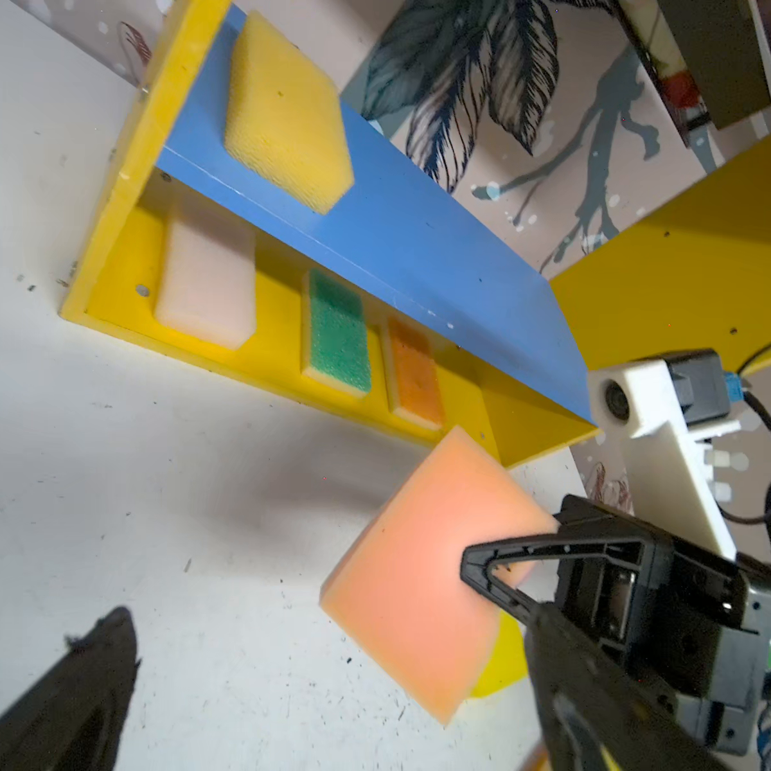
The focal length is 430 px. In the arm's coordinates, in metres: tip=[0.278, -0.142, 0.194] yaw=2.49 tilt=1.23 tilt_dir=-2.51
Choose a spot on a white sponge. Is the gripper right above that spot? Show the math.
White sponge: at (205, 301)
Spot straight below the gripper: (78, 691)
Error right in the image ≈ 0.005 m
Error up in the image ≈ 0.219 m
Image right, in the arm's axes = (cos(yaw), sin(yaw)) = (cos(2.49), sin(2.49)) = (-0.795, 0.606)
Image up, in the arm's axes = (-sin(yaw), cos(yaw)) = (-0.606, -0.795)
Move = error right × image right + error up × image up = 0.005 × (-0.795, 0.606) + 0.219 × (-0.606, -0.795) = (-0.137, -0.171) m
Goal = tip + move = (0.278, -0.142) + (-0.137, -0.171) = (0.141, -0.313) m
Distance to move = √((-0.137)² + (-0.171)²) = 0.219 m
Lined up (within 0.02 m)? 0.219 ≥ 0.02, so no
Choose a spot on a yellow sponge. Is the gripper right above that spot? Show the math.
Yellow sponge: at (286, 124)
Spot straight below the gripper: (78, 691)
Error right in the image ≈ -0.015 m (as if seen from straight overhead; perspective puts the point's pixel right of the landing spot)
Error up in the image ≈ 0.222 m
Image right, in the arm's axes = (cos(yaw), sin(yaw)) = (cos(2.49), sin(2.49)) = (-0.795, 0.606)
Image up, in the arm's axes = (-sin(yaw), cos(yaw)) = (-0.606, -0.795)
Move = error right × image right + error up × image up = -0.015 × (-0.795, 0.606) + 0.222 × (-0.606, -0.795) = (-0.123, -0.186) m
Goal = tip + move = (0.278, -0.142) + (-0.123, -0.186) = (0.155, -0.328) m
Distance to move = √((-0.123)² + (-0.186)²) = 0.223 m
Lined up (within 0.02 m)? 0.223 ≥ 0.02, so no
